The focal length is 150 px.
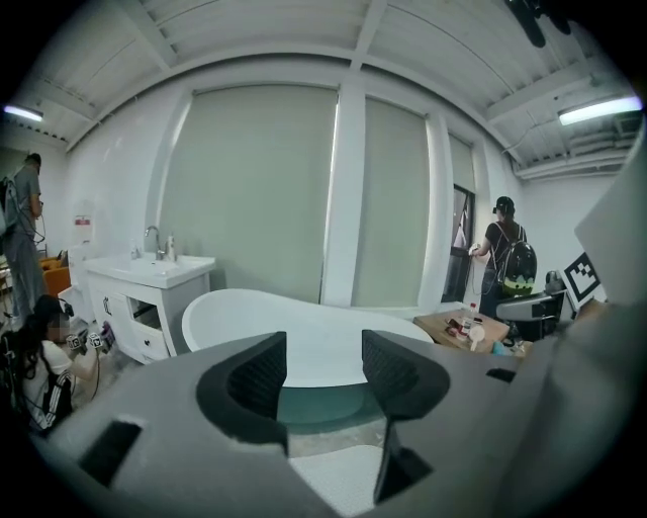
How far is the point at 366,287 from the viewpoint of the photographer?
4.335 ft

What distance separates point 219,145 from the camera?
98.3 centimetres

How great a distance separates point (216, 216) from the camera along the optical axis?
3.478ft

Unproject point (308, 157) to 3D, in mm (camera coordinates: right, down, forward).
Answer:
(-121, -817, 1098)

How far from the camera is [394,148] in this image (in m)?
1.200

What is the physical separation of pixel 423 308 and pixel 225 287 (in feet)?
6.034

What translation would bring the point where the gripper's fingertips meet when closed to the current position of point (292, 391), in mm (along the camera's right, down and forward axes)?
(-105, 359, 270)

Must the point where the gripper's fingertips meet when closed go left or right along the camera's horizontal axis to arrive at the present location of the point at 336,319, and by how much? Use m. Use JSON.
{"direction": "right", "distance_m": 0.079}

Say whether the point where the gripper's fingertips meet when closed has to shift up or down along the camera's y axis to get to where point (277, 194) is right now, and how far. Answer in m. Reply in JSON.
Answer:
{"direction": "up", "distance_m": 0.548}

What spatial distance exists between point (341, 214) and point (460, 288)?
194.4 cm

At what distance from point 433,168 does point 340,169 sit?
1033 millimetres

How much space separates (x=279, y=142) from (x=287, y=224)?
70.5 centimetres

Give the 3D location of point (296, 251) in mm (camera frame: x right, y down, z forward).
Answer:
(-212, -54, 1176)

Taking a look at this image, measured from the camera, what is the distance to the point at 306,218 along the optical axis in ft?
3.794

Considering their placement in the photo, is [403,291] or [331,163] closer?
[331,163]

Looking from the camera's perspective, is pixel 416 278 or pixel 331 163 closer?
pixel 331 163

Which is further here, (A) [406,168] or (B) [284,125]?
(A) [406,168]

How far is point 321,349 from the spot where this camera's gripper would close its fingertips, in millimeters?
1069

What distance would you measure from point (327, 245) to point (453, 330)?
1.049 m

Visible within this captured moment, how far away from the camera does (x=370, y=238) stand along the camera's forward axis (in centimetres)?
127.0

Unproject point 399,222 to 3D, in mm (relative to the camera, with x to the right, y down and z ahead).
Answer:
(694, -331, 1290)

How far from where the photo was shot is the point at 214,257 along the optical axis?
3.586 ft

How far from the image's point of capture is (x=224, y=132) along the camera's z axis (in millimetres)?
971

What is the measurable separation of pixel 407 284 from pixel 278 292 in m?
1.210

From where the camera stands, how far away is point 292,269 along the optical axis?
1.187m
